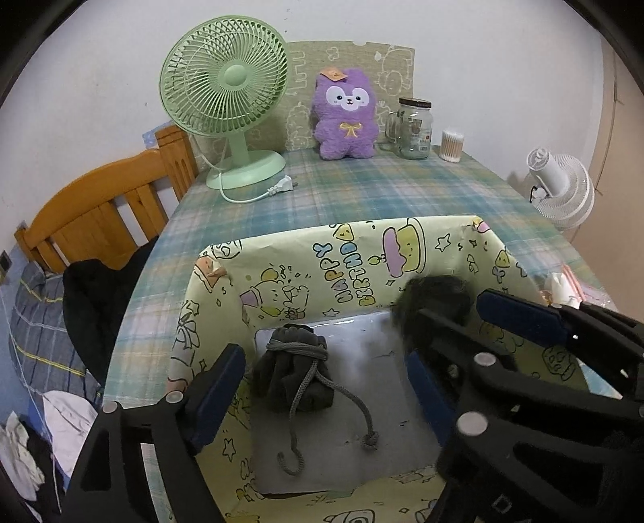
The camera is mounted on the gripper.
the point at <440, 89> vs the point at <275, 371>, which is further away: point at <440, 89>
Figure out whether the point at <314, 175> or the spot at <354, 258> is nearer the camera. spot at <354, 258>
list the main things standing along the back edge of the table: green fan, purple plush toy, glass jar mug, small white ribbed container
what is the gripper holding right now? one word nothing
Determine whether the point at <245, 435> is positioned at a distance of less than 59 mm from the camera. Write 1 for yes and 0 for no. 0
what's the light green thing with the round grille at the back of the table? a fan
